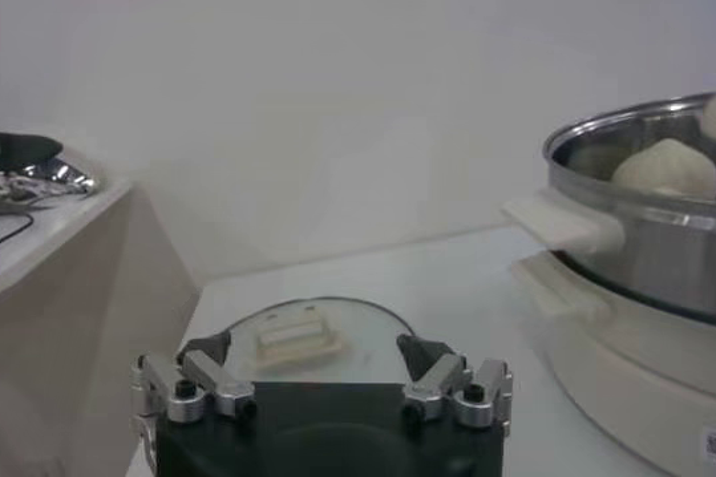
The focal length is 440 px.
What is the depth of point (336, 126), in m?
0.654
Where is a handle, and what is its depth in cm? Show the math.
Position in the image: (571, 227)
Edge pixels: (511, 200), (618, 249)
Apparent size = √((618 − 511)² + (249 − 200)²) = 118 px
Physical size ≈ 8.0 cm
Distance = focal length × physical size ÷ apparent size = 440 × 8.0 ÷ 118 = 29.8 cm
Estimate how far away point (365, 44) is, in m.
0.607
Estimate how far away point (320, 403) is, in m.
0.155
